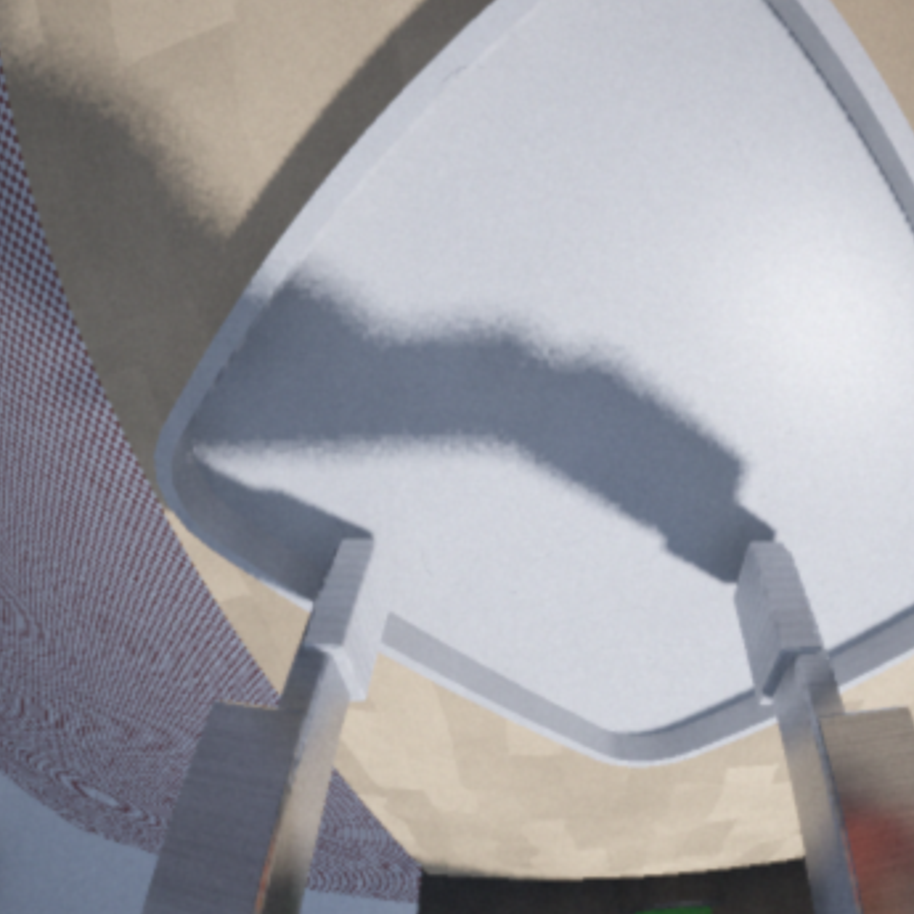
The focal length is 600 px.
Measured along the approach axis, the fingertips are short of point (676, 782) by 0.011 m.
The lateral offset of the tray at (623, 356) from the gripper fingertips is 0.008 m to the right.
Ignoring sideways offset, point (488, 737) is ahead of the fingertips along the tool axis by 0.008 m.
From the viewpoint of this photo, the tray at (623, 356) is 0.089 m away.
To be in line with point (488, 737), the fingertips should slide 0.021 m to the left.
